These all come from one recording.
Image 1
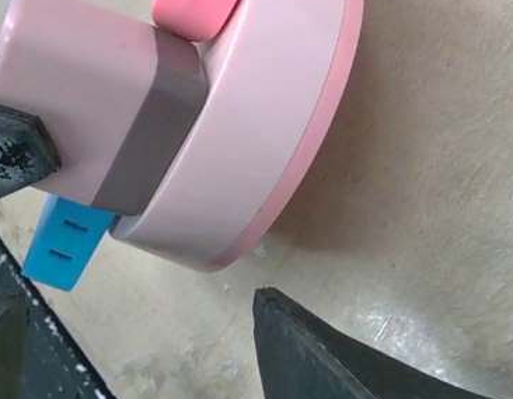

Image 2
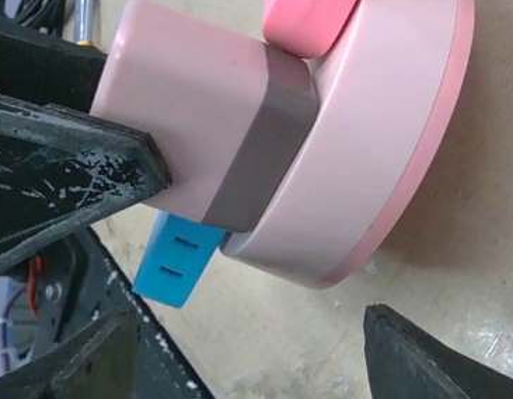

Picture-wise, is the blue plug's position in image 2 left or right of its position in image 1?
right

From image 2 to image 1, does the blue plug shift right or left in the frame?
left

